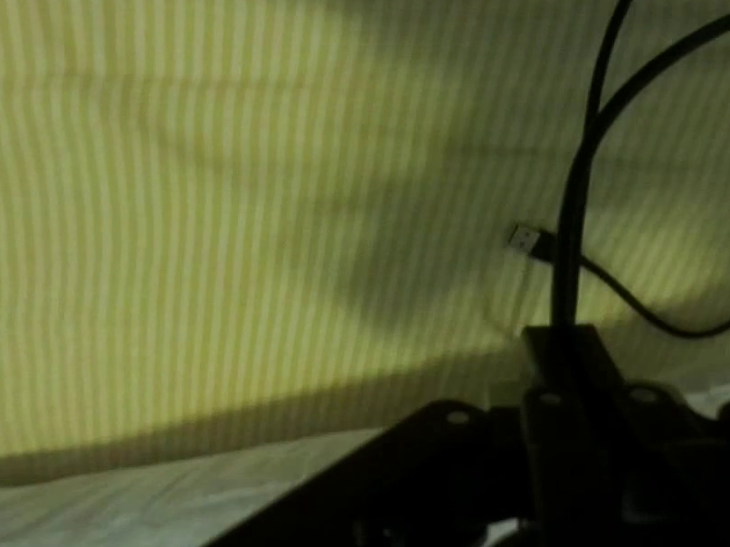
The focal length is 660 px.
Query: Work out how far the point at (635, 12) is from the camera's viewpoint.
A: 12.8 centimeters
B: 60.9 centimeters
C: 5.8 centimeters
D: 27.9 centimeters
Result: D
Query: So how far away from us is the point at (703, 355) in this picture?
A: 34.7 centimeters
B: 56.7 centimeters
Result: A
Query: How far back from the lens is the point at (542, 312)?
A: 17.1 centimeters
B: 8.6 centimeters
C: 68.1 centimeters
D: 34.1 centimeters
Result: D
